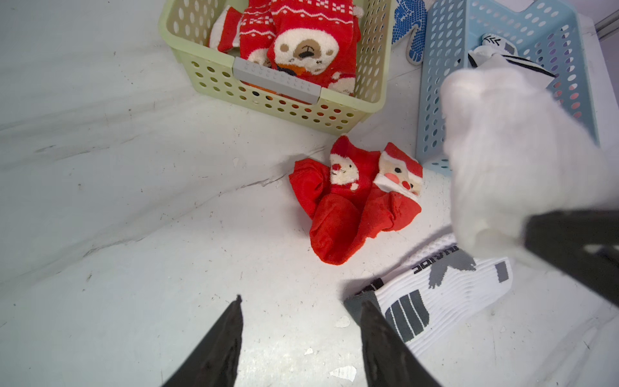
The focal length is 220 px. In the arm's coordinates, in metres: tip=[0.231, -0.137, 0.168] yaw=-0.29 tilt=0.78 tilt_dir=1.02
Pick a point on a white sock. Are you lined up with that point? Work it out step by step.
White sock: at (450, 284)
Going straight down, the gripper lands at: (271, 279)
Gap right in the picture ≈ 0.216 m
Gap up in the picture ≈ -0.010 m
Picture right, in the arm's axes = (cos(yaw), sin(yaw)) = (cos(-0.29), sin(-0.29)) = (0.958, -0.286)
Picture up, in the arm's axes = (-sin(yaw), cos(yaw)) = (0.286, 0.958)
Move = gap right * picture right + gap up * picture up = 0.216 * (0.958, -0.286) + (-0.010) * (0.286, 0.958) = (0.204, -0.071) m
Goal = tip + move = (0.231, -0.137) + (0.204, -0.071) = (0.435, -0.208) m
Distance to move = sqrt(0.204^2 + (-0.071)^2) = 0.216 m
Lined up (within 0.02 m)? 0.216 >= 0.02, so no
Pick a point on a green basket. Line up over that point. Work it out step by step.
Green basket: at (188, 18)
Going straight down, the gripper lands at: (271, 279)
Gap right in the picture ≈ -0.095 m
Gap up in the picture ≈ 0.231 m
Picture right, in the arm's axes = (cos(yaw), sin(yaw)) = (cos(-0.29), sin(-0.29)) = (0.958, -0.286)
Picture up, in the arm's axes = (-sin(yaw), cos(yaw)) = (0.286, 0.958)
Move = gap right * picture right + gap up * picture up = -0.095 * (0.958, -0.286) + 0.231 * (0.286, 0.958) = (-0.025, 0.248) m
Goal = tip + move = (0.231, -0.137) + (-0.025, 0.248) = (0.206, 0.111) m
Distance to move = sqrt((-0.025)^2 + 0.248^2) = 0.249 m
Lined up before the move (within 0.02 m)? 0.249 >= 0.02, so no
